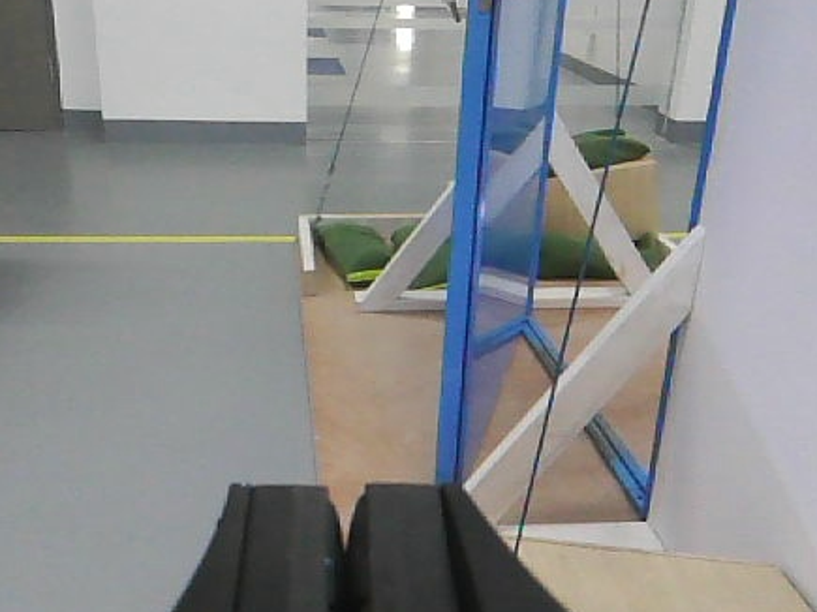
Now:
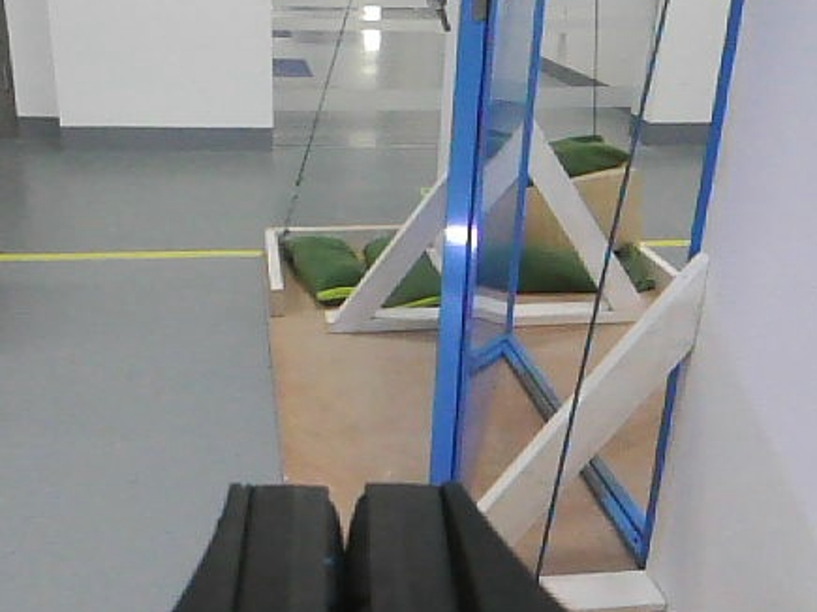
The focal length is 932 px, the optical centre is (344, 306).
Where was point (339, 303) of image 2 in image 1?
[367, 284]
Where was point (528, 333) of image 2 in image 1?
[548, 314]
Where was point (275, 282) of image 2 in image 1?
[307, 264]
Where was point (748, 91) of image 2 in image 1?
[740, 77]
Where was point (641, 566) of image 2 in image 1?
[643, 518]
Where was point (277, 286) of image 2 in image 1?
[309, 268]
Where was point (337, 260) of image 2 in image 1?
[366, 244]
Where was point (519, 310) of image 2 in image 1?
[539, 294]
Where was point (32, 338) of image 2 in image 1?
[80, 312]
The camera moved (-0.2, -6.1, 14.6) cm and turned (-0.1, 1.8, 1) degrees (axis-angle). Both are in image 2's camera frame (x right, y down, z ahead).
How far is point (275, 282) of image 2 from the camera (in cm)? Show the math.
In image 1: (307, 264)
Lens distortion: small
Without the rotation = (307, 264) rotated by (0.1, -1.8, -1) degrees = (277, 263)
Shift in y = 263 − 282 = -19 px
Pixels from centre = 263 − 306 = -43 px
Depth = (focal length × move down − pixels from centre × move ahead) / shift = (932 × (-6.1) − (-43) × 14.6) / (-19) = (-5685.2 − (-627.8)) / (-19) = -5057.4 / (-19) = 266.2 cm
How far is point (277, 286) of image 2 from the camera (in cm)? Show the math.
In image 1: (309, 268)
Lens distortion: small
Without the rotation = (309, 268) rotated by (0.1, -1.8, -1) degrees = (279, 267)
Shift in y = 267 − 286 = -19 px
Pixels from centre = 267 − 306 = -39 px
Depth = (focal length × move down − pixels from centre × move ahead) / shift = (932 × (-6.1) − (-39) × 14.6) / (-19) = (-5685.2 − (-569.4)) / (-19) = -5115.8 / (-19) = 269.3 cm
